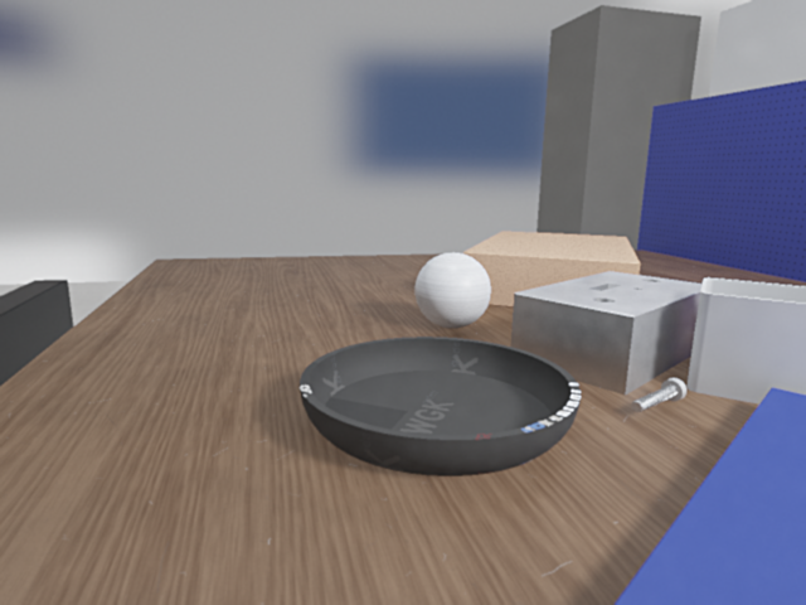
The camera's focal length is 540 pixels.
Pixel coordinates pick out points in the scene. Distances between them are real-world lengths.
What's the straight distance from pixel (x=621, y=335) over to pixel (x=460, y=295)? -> 0.124 metres
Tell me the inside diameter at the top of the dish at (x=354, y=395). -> 0.122 metres
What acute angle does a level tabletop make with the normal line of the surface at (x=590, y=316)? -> 0°
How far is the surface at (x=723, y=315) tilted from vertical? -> 0°
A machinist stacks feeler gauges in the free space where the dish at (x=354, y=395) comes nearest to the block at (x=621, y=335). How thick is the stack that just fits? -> 0.028 metres
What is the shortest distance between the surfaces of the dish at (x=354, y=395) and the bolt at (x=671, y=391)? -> 0.031 metres
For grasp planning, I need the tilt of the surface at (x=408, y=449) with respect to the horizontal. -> 82°
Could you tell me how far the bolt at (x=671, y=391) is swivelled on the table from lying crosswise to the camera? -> 38°
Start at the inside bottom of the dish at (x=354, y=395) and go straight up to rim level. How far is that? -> 0.017 metres
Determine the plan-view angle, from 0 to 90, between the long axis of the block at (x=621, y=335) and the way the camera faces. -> 46°
